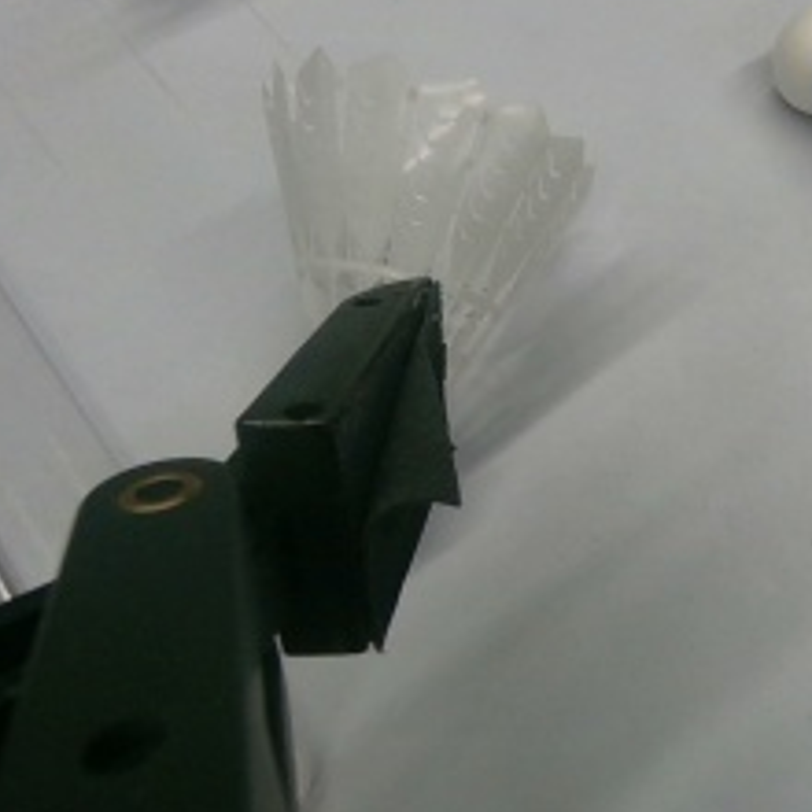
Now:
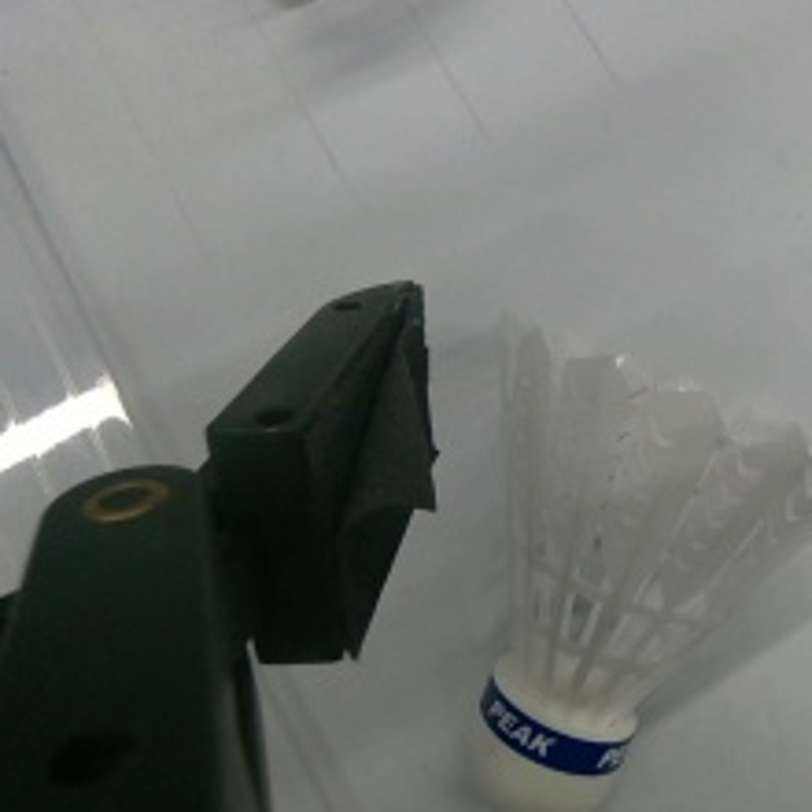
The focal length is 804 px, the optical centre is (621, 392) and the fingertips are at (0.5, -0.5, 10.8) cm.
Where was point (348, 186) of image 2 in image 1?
[175, 99]
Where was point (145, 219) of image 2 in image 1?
[2, 144]
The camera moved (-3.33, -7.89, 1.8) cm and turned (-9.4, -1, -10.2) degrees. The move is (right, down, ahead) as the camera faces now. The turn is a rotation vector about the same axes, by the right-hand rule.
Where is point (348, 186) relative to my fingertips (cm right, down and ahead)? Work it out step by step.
Match in image 1: (175, 99)
Lens distortion: small
With the camera's turn undone = (175, 99) rotated by (9.4, 1, 10.2) degrees = (231, -139)
Parallax in y = -139 − 186 = -325 px
Pixels from centre = -139 − 392 = -531 px
Depth = (focal length × move down − pixels from centre × move ahead) ÷ parallax = (804 × (-7.89) − (-531) × 1.8) ÷ (-325) = (-6343.56 − (-955.8)) ÷ (-325) = -5387.76 ÷ (-325) = 16.6 cm
Right of the camera = (x − centre x) × depth ÷ focal length = (348 − 621) × 16.6 ÷ 804 = -5.6 cm
Down from the camera = (y − centre y) × depth ÷ focal length = (186 − 392) × 16.6 ÷ 804 = -4.3 cm
From the fingertips = (right, down, depth) − fingertips = (-5.6, -4.3, 16.6) − (0.5, -0.5, 10.8) = (-6.1, -3.8, 5.8) cm
Between the fingers? no
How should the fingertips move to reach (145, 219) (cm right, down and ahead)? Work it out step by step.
Match in image 1: (2, 144)
Lens distortion: small
With the camera's turn undone = (2, 144) rotated by (9.4, 1, 10.2) degrees = (45, -120)
Parallax in y = -120 − 219 = -339 px
Pixels from centre = -120 − 392 = -512 px
Depth = (focal length × move down − pixels from centre × move ahead) ÷ parallax = (804 × (-7.89) − (-512) × 1.8) ÷ (-339) = (-6343.56 − (-921.6)) ÷ (-339) = -5421.96 ÷ (-339) = 16.0 cm
Right of the camera = (x − centre x) × depth ÷ focal length = (145 − 621) × 16.0 ÷ 804 = -9.5 cm
Down from the camera = (y − centre y) × depth ÷ focal length = (219 − 392) × 16.0 ÷ 804 = -3.4 cm
From the fingertips = (right, down, depth) − fingertips = (-9.5, -3.4, 16.0) − (0.5, -0.5, 10.8) = (-10.0, -2.9, 5.2) cm
Between the fingers? no
